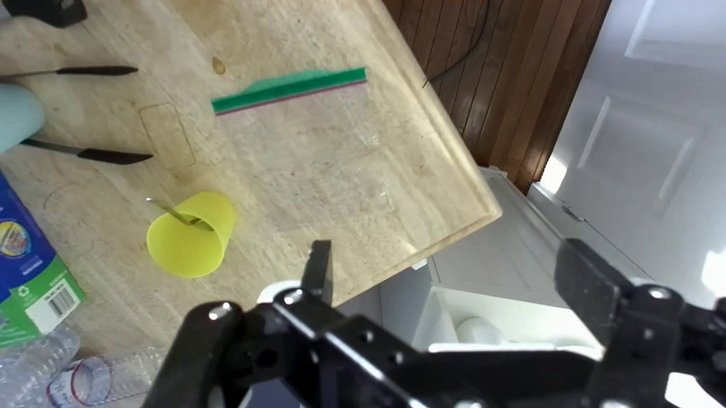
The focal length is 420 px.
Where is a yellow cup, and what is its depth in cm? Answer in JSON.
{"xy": [193, 243], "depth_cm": 46.2}
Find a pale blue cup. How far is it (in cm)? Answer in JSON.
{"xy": [17, 116], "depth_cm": 40.1}
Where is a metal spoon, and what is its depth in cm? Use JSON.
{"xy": [176, 213], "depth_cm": 40.1}
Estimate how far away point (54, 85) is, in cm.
43.3
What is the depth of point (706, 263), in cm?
78.9
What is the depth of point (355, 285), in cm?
54.3
